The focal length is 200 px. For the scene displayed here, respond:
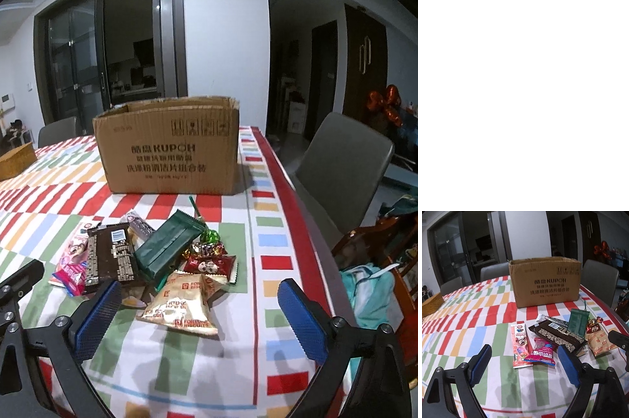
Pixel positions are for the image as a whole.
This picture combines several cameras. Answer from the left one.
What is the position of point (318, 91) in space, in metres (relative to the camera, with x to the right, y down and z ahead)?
(1.807, -1.947, 2.477)

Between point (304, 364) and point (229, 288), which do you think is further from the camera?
point (229, 288)

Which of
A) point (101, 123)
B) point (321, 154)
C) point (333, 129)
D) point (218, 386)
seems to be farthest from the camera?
point (321, 154)

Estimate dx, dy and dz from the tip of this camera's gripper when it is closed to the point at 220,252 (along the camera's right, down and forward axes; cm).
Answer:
(1.7, -0.1, 7.1)

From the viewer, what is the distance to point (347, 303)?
0.566ft

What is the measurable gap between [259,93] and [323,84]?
201.9 cm

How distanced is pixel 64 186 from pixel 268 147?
1.841ft

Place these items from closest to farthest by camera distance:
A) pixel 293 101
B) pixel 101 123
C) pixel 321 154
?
pixel 101 123
pixel 321 154
pixel 293 101

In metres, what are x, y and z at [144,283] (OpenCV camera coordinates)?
(-0.065, 0.075, 0.185)

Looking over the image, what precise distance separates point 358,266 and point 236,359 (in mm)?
420

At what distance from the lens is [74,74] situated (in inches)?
48.50

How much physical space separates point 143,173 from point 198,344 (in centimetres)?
27.0

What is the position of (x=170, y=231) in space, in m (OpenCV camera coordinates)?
(-0.045, 0.026, 0.229)

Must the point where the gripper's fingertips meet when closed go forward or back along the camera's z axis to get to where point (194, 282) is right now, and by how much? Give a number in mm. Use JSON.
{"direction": "forward", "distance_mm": 40}

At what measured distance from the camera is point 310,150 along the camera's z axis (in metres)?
0.760

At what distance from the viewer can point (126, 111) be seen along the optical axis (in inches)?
14.64

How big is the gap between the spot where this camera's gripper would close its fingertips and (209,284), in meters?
0.060

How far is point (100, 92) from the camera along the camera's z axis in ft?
4.548

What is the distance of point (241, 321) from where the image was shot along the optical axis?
0.173m

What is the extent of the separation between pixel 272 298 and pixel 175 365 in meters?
0.122

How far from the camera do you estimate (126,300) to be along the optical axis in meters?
0.169

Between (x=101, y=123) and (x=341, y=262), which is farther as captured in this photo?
(x=341, y=262)

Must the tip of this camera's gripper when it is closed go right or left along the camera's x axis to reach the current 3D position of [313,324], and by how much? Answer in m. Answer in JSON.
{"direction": "right", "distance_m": 0.050}

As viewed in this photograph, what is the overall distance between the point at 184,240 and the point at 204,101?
0.975ft

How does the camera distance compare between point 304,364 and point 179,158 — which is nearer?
point 304,364

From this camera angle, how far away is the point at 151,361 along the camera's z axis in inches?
5.34

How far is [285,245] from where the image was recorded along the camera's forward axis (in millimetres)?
252
